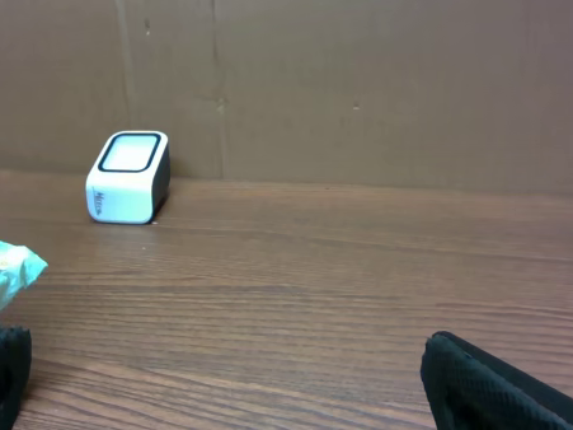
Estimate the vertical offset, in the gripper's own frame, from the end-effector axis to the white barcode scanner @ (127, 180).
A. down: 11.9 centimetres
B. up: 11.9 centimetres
A
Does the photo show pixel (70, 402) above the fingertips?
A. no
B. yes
A
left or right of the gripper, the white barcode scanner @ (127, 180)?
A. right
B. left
B
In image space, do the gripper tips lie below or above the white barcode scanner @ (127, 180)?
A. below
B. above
A
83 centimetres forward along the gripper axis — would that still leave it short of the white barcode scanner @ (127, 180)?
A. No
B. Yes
A
